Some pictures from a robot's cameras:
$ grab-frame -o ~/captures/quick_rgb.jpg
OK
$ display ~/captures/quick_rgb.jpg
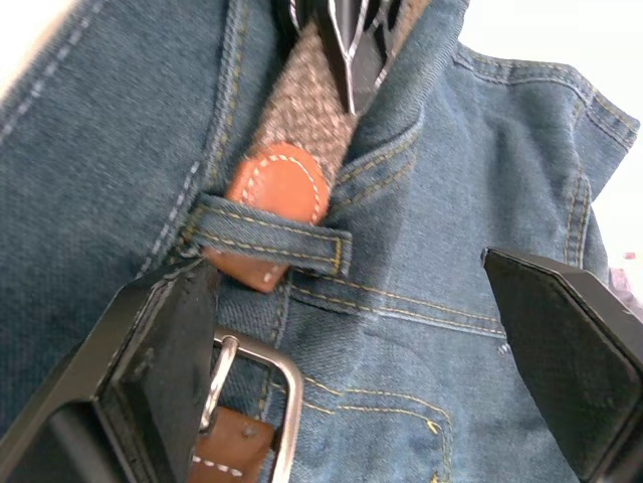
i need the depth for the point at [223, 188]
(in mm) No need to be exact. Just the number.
105
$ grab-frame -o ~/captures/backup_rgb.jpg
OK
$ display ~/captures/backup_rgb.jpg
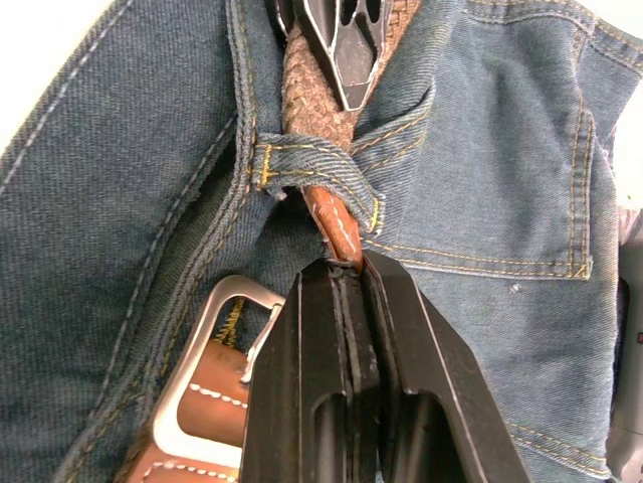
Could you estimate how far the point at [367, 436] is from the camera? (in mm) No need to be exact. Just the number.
61
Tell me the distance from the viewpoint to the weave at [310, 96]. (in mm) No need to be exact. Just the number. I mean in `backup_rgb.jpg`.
92
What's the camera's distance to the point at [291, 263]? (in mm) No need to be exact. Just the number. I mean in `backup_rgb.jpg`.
104
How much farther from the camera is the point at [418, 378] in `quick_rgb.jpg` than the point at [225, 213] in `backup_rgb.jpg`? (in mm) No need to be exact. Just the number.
56
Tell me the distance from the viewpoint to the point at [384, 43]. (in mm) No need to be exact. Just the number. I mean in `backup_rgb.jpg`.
101
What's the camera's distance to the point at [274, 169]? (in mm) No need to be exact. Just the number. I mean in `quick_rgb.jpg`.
102
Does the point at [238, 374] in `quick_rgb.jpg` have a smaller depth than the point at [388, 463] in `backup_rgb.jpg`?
no
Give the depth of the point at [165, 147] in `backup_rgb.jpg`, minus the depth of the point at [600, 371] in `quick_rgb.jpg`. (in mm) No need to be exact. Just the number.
32
